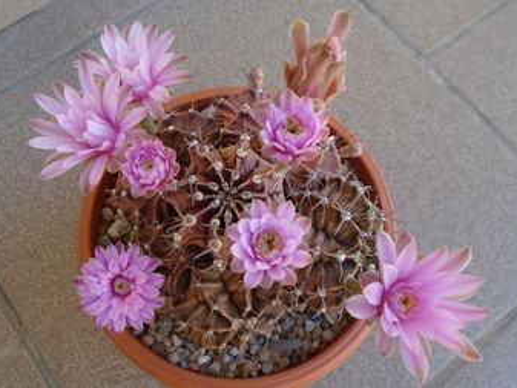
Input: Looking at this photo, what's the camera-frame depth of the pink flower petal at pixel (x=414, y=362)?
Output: ~0.40 m
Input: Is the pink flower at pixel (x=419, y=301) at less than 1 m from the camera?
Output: Yes
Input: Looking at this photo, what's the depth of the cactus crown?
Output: ~0.46 m
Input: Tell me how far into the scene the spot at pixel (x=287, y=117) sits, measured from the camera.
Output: ~0.41 m
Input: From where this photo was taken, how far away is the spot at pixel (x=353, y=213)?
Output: ~0.48 m
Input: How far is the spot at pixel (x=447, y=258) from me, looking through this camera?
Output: ~0.41 m
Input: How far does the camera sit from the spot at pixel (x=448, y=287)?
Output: ~0.40 m
